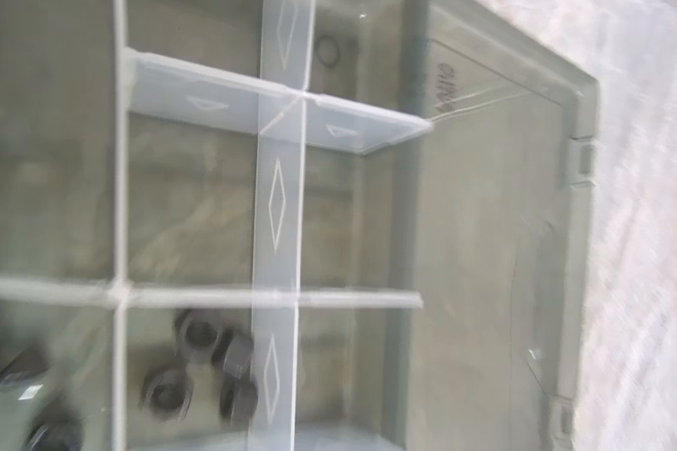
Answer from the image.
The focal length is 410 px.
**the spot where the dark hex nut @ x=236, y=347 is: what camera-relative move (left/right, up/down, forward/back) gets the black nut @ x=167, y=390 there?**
right: 32 mm / up: 18 mm / forward: 7 mm

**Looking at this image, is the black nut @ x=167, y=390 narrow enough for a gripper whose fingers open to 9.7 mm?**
no

